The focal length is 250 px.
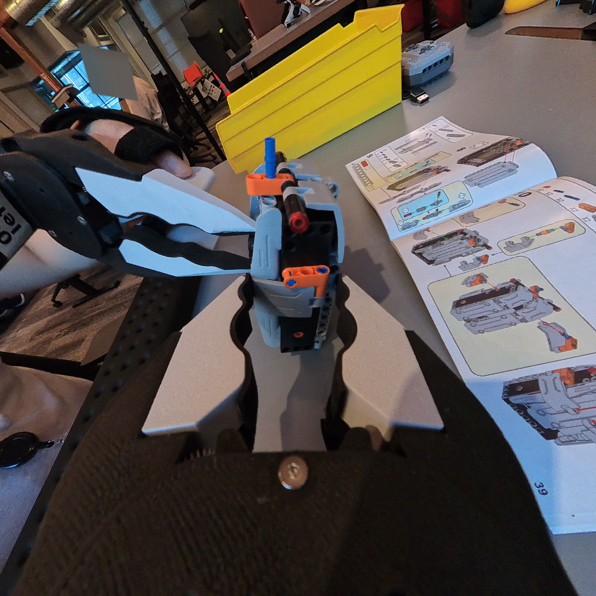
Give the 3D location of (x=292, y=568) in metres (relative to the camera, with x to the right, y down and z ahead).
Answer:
(-0.001, 0.042, 0.039)

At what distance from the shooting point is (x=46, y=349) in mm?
2152

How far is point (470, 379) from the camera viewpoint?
135 mm

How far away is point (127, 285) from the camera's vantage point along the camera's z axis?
2230 mm

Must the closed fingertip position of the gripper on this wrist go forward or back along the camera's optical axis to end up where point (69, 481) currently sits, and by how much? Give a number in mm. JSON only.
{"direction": "back", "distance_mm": 101}

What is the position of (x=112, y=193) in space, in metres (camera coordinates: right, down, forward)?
(-0.106, -0.059, 0.142)

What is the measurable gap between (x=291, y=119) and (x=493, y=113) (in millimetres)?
257

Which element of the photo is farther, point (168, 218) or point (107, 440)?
point (168, 218)

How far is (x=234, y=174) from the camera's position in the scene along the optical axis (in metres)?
0.521

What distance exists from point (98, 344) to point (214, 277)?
15.88 inches

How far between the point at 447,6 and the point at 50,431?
4.176m

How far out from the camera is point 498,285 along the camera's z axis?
0.155 metres

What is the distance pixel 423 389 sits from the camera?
0.233ft

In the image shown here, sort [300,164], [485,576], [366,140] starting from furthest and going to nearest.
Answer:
1. [366,140]
2. [300,164]
3. [485,576]

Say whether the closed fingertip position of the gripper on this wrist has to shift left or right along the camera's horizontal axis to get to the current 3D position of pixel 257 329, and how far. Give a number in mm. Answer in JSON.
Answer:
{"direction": "left", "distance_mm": 35}

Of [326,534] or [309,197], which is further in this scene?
[309,197]

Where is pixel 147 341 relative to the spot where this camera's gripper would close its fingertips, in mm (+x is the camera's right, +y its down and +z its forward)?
(-151, 57, 100)

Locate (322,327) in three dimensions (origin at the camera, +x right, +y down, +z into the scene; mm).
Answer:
(16, 20, 165)

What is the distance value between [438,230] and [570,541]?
0.178m

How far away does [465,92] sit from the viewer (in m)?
0.322

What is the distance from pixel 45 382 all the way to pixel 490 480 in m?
0.477

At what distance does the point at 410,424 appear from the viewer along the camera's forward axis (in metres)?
0.062

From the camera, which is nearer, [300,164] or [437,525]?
[437,525]

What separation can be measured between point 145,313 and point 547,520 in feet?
1.114

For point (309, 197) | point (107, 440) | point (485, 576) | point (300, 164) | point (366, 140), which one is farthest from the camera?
point (366, 140)

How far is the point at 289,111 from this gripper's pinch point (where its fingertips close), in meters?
0.340

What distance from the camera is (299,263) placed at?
127mm
